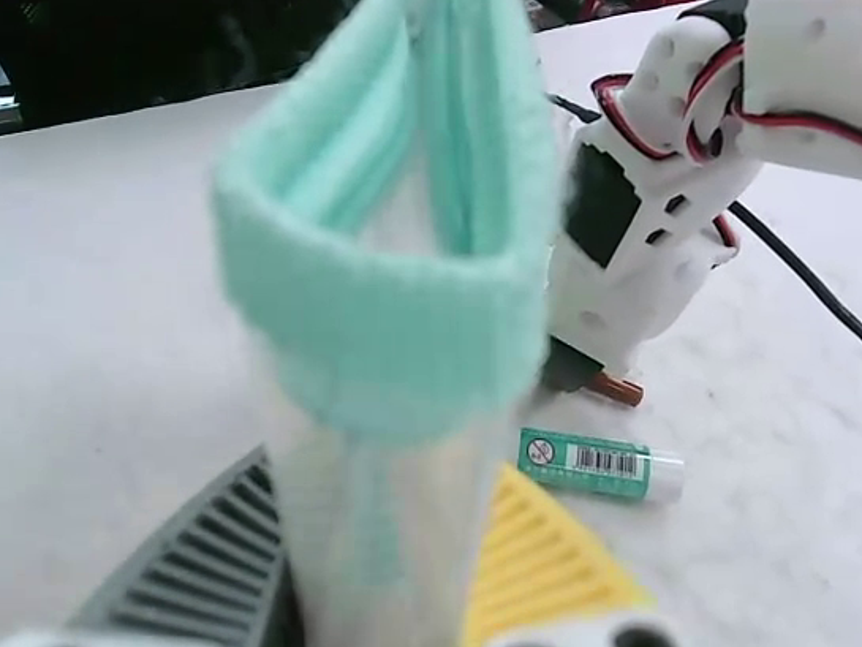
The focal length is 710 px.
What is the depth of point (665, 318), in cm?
25.1
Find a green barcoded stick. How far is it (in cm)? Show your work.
Location: (603, 467)
Endpoints: (517, 451), (682, 481)
Size in pixels = sqrt((682 - 517)**2 + (481 - 451)**2) = 168 px
True size ~ 6.3 cm
Depth = focal length * true size / size in pixels = 710 * 6.3 / 168 = 26.6 cm
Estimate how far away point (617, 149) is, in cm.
21.1
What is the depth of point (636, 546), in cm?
25.6
